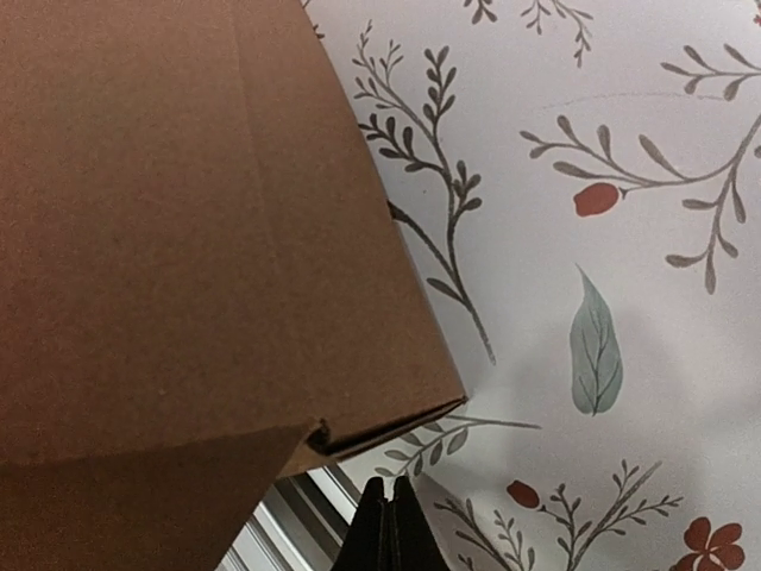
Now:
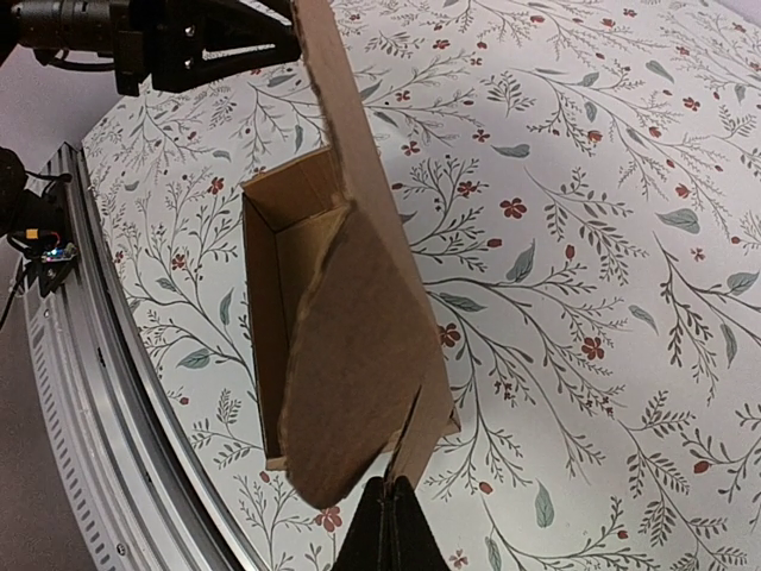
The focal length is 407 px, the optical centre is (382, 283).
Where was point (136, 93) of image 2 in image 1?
moved
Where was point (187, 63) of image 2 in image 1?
moved
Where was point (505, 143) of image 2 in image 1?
out of view
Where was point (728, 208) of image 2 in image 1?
out of view
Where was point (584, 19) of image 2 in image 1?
out of view
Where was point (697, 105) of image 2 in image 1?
out of view
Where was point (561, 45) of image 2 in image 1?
out of view
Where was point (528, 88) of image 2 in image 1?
out of view
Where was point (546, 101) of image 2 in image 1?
out of view
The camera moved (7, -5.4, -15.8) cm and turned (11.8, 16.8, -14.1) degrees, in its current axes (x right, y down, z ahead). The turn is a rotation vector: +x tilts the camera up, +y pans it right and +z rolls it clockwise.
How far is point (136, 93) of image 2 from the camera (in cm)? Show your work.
Match in image 1: it moved, so can't triangulate
Depth by eye ~ 18.3 cm
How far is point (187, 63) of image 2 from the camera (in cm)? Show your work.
Match in image 1: it moved, so can't triangulate
Depth by eye ~ 18.7 cm
